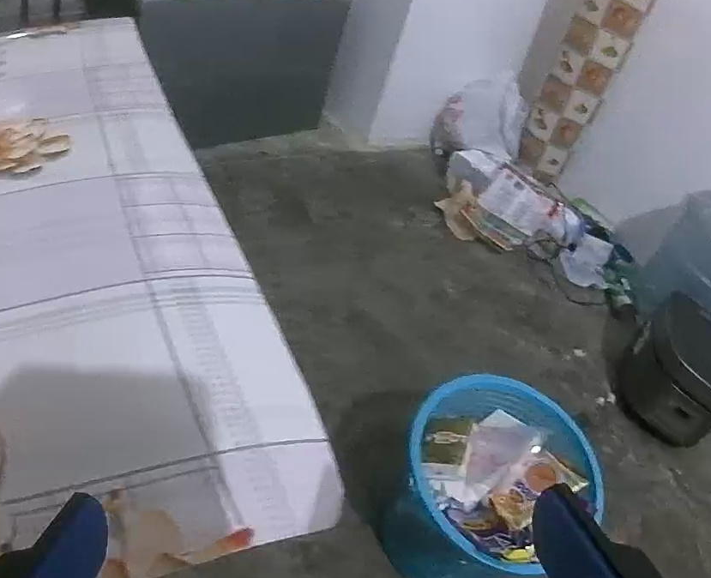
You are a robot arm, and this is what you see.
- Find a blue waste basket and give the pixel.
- x=503, y=479
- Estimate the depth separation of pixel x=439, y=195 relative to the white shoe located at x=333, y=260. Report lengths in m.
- not in this picture
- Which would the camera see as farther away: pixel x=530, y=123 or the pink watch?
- not in frame
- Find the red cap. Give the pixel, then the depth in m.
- not found
